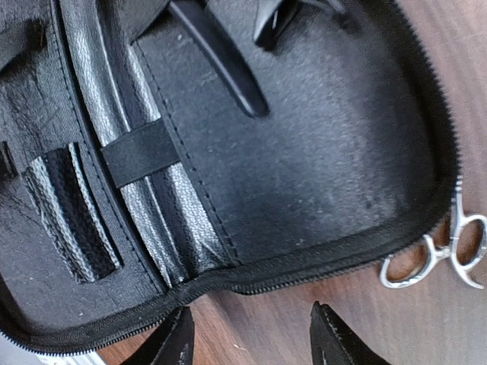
1. Q: in the tool frame, how should the end effector translate to align with the scissors?
a) 7.6 centimeters to the right and 2.6 centimeters down
b) 7.6 centimeters to the left and 2.6 centimeters up
c) 7.6 centimeters to the left and 2.6 centimeters down
d) 7.6 centimeters to the right and 2.6 centimeters up
d
2. How far do I need to slide sideways to line up with the black elastic strap seen at [144, 151]?
a) 3.8 centimeters to the right
b) 3.8 centimeters to the left
b
3. What is the depth gap between the gripper fingertips and the black elastic strap seen at [144, 151], along the approach direction only? (Unit: centimeters)
2.1 centimeters.
